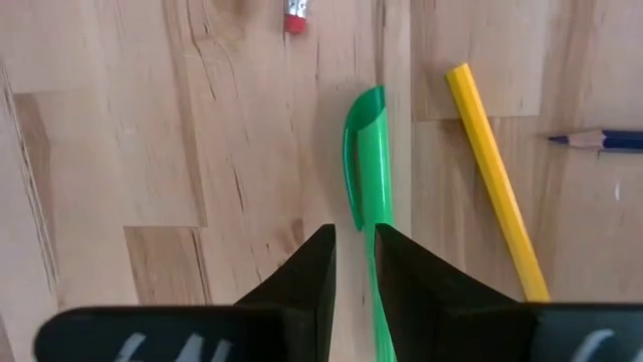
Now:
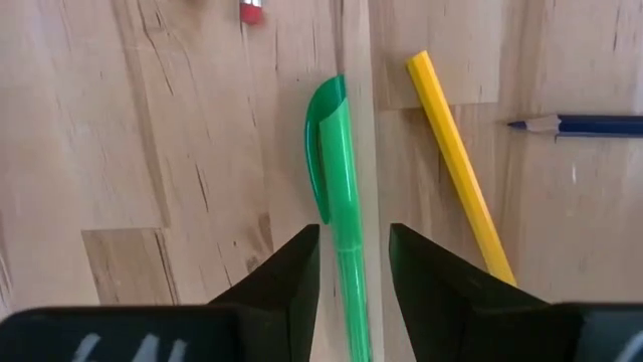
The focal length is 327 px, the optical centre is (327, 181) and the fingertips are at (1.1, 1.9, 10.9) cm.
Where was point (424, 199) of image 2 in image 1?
[458, 209]
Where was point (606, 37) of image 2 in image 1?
out of view
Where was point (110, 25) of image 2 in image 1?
[160, 33]
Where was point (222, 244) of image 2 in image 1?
[255, 246]
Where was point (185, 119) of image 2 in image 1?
[226, 123]
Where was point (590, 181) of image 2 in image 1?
[633, 198]
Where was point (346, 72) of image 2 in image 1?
[385, 83]
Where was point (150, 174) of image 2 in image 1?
[190, 175]
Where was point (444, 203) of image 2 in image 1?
[478, 214]
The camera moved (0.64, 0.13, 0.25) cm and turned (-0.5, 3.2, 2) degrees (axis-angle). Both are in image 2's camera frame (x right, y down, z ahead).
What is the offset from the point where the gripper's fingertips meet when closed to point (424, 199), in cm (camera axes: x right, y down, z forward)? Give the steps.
In image 1: (458, 209)
Lens distortion: small
With the camera's turn undone = (458, 209) rotated by (0.5, -3.2, -2) degrees = (438, 201)
Parallax in x = 438 - 424 = 14 px
Pixels from centre = 438 - 327 = 111 px
Depth = (focal length * move right - pixels from centre * move ahead) / parallax = (327 * 0.64 - 111 * 0.25) / 14 = (209.28 - 27.75) / 14 = 181.53 / 14 = 13.0 cm
Right of the camera = (x - centre x) * depth / focal length = (424 - 327) * 13.0 / 327 = 3.9 cm
Down from the camera = (y - centre y) * depth / focal length = (199 - 181) * 13.0 / 327 = 0.7 cm
From the fingertips = (right, down, depth) - fingertips = (3.9, 0.7, 13.0) - (1.1, 1.9, 10.9) = (2.8, -1.2, 2.1) cm
If I closed now, would that point be between the fingertips? no
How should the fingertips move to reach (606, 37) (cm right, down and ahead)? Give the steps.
In image 1: out of view, so can't triangulate
Depth ≈ 10.7 cm
Right of the camera = (x - centre x) * depth / focal length = (606 - 327) * 10.7 / 327 = 9.1 cm
Down from the camera = (y - centre y) * depth / focal length = (37 - 181) * 10.7 / 327 = -4.7 cm
From the fingertips = (right, down, depth) - fingertips = (9.1, -4.7, 10.7) - (1.1, 1.9, 10.9) = (8.0, -6.6, -0.2) cm
If I closed now, would that point be between the fingertips? no
